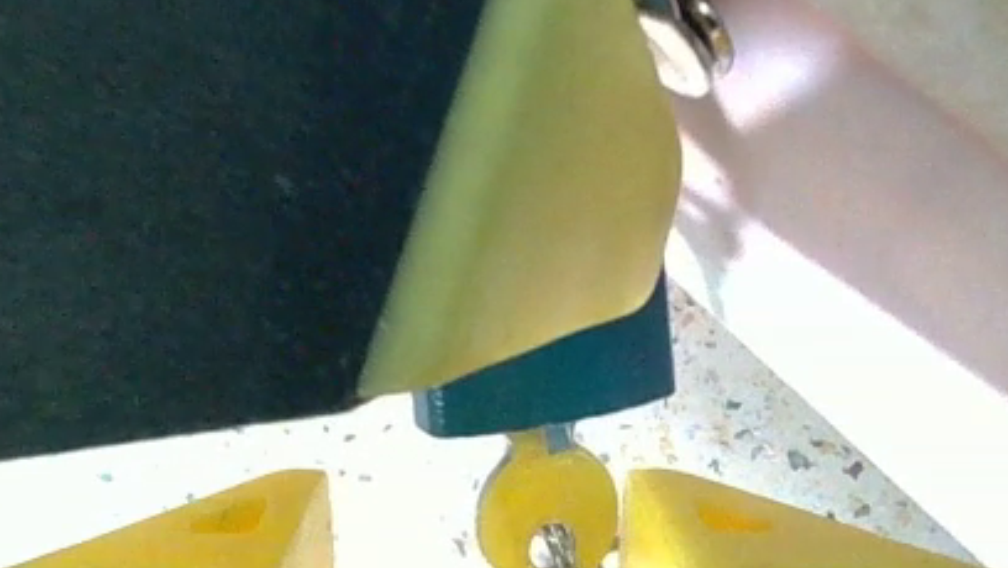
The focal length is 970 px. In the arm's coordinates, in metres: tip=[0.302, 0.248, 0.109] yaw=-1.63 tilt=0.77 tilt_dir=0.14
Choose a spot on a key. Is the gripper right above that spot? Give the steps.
Key: at (542, 509)
Where the gripper would land: (484, 513)
Gap right in the picture ≈ 0.006 m
Gap up in the picture ≈ 0.000 m
Picture right, in the arm's axes = (cos(yaw), sin(yaw)) = (cos(-1.63), sin(-1.63)) = (-0.059, -0.998)
Picture up, in the arm's axes = (-sin(yaw), cos(yaw)) = (0.998, -0.059)
Move = gap right × picture right + gap up × picture up = 0.006 × (-0.059, -0.998) + 0.000 × (0.998, -0.059) = (0.000, -0.006) m
Target = tip + move = (0.302, 0.248) + (0.000, -0.006) = (0.302, 0.242) m
Distance to move = √(0.000² + (-0.006)²) = 0.006 m
Lined up (within 0.02 m)? 0.006 < 0.02, so yes
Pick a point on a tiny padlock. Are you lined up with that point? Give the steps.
Tiny padlock: at (552, 381)
Where the gripper would land: (484, 513)
Gap right in the picture ≈ 0.009 m
Gap up in the picture ≈ 0.012 m
Picture right, in the arm's axes = (cos(yaw), sin(yaw)) = (cos(-1.63), sin(-1.63)) = (-0.059, -0.998)
Picture up, in the arm's axes = (-sin(yaw), cos(yaw)) = (0.998, -0.059)
Move = gap right × picture right + gap up × picture up = 0.009 × (-0.059, -0.998) + 0.012 × (0.998, -0.059) = (0.011, -0.010) m
Target = tip + move = (0.302, 0.248) + (0.011, -0.010) = (0.313, 0.238) m
Distance to move = √(0.011² + (-0.010)²) = 0.015 m
Lined up (within 0.02 m)? 0.015 < 0.02, so yes
